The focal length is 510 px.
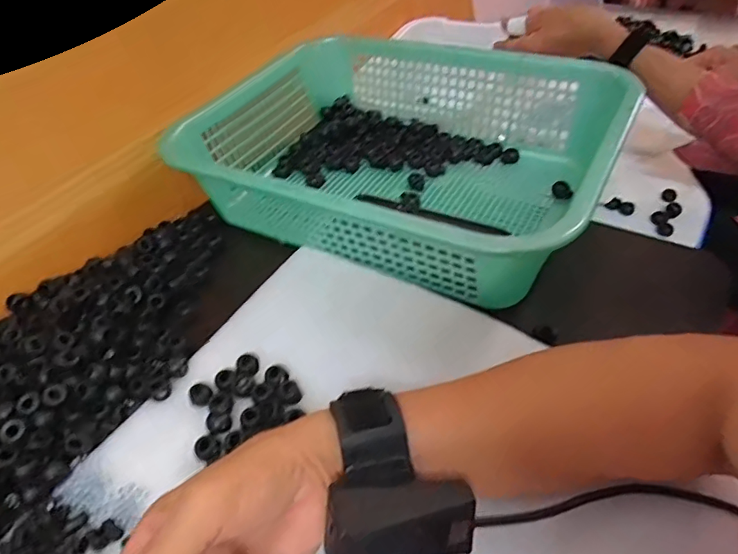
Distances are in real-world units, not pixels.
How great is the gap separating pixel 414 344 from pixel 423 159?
0.262 metres

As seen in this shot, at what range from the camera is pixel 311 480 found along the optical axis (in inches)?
9.96

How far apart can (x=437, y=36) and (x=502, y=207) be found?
450 millimetres

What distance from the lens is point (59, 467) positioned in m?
0.343

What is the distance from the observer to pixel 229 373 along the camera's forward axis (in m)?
0.380

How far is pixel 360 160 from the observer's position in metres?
0.583

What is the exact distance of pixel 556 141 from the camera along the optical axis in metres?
0.553

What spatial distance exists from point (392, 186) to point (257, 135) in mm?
171

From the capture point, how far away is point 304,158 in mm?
604

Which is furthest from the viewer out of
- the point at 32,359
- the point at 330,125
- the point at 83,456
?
the point at 330,125

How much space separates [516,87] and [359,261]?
270mm

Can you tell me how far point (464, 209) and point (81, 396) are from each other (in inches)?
14.63

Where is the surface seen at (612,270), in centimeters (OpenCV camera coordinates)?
(21.8, -0.5, 46.0)

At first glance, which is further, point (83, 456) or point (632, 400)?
point (83, 456)

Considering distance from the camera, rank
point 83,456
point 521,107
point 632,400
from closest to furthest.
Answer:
1. point 632,400
2. point 83,456
3. point 521,107

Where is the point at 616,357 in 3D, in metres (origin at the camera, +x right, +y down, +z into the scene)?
(0.133, 0.043, 0.275)

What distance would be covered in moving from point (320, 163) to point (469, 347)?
0.309 m

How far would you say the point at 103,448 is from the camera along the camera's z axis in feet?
1.171

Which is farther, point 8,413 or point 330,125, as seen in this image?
point 330,125

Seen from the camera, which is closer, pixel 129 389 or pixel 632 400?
pixel 632 400

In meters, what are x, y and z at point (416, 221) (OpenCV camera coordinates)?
(0.033, -0.039, 0.359)

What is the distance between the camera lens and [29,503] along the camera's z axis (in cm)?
32.9

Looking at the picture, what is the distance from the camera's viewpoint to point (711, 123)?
22.07 inches
